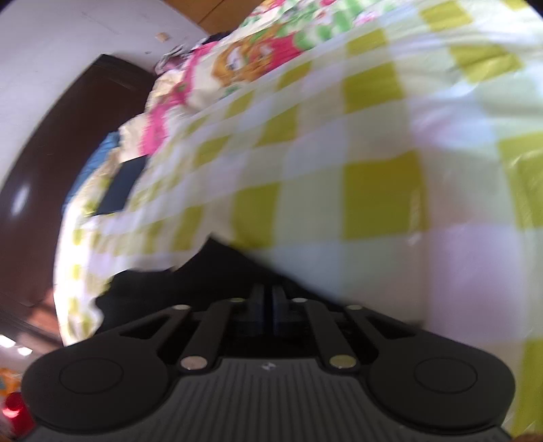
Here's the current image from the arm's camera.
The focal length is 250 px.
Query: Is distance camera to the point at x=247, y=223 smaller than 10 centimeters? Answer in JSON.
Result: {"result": false}
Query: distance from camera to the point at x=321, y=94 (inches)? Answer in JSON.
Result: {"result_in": 8.7}
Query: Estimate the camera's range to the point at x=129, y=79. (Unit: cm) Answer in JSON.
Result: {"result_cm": 105.3}
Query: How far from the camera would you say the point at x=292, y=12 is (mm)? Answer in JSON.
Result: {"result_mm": 484}
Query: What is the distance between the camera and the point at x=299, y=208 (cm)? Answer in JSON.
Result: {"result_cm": 17.3}
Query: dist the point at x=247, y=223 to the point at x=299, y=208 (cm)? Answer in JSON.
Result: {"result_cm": 5.0}
